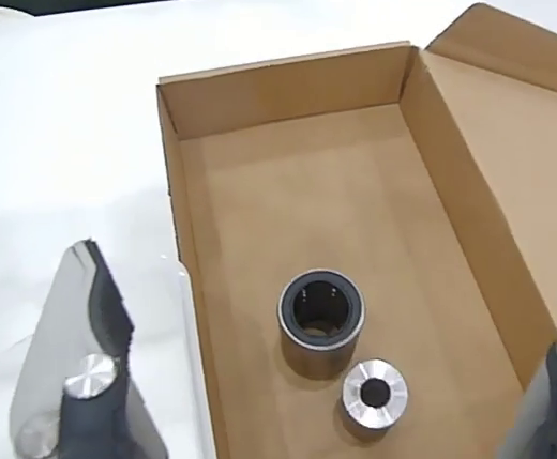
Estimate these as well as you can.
What depth would a depth sensor at the camera report for point 531,141?
=> 39.2 cm
Is point 279,211 out past 100 cm from the camera?
=> no
Point 246,329 — depth?
=> 36.8 cm
What is the depth value of point 454,285?
=> 37.0 cm
what depth is point 347,239 at
=> 39.6 cm
Based on this photo, what's the distance between point 246,329 and point 347,239?
=> 10.1 cm
Need depth of point 349,144 from the camera.
=> 44.0 cm
Tell me the distance between the camera and point 195,226.
=> 41.1 cm
